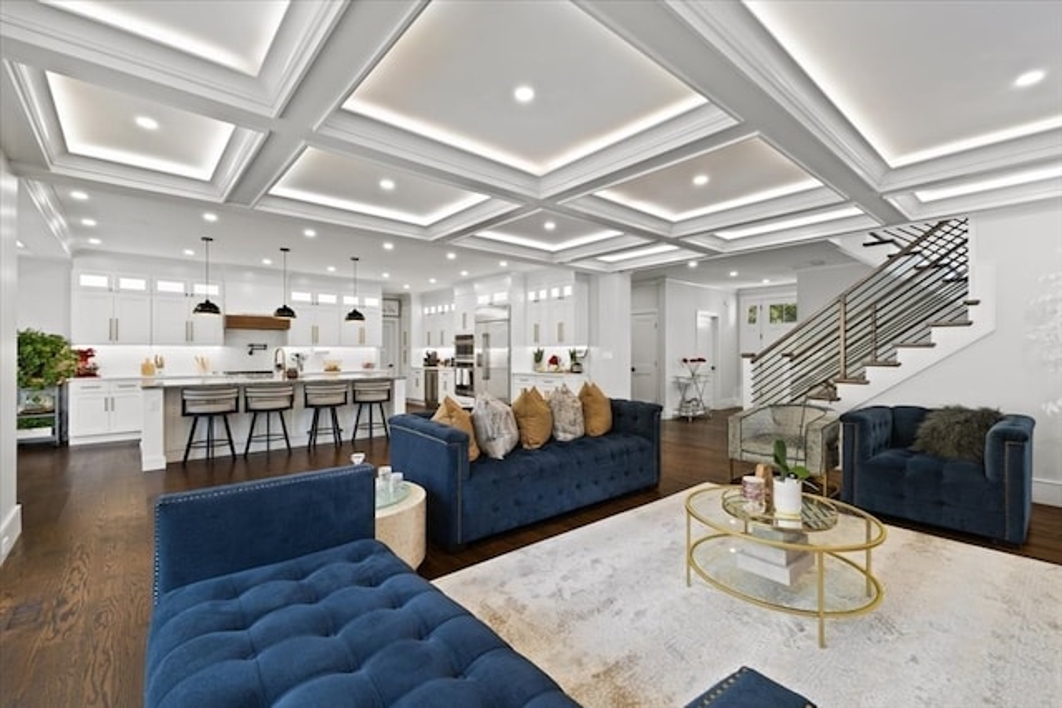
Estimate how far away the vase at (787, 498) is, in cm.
236.7
